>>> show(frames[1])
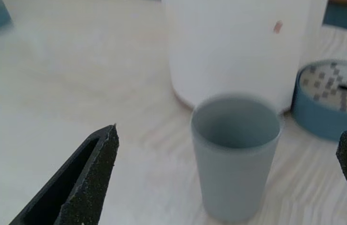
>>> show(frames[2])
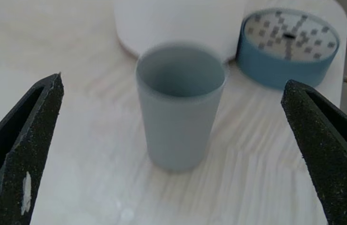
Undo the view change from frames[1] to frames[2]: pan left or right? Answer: Left.
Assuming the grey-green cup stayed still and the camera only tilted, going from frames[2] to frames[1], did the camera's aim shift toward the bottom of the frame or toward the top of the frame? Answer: Toward the top of the frame.
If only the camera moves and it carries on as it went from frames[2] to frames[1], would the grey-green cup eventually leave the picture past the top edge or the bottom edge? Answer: The bottom edge.
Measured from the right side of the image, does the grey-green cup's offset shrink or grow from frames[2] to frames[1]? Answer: Shrink.
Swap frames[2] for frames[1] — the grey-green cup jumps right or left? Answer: Right.
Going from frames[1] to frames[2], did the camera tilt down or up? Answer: Down.
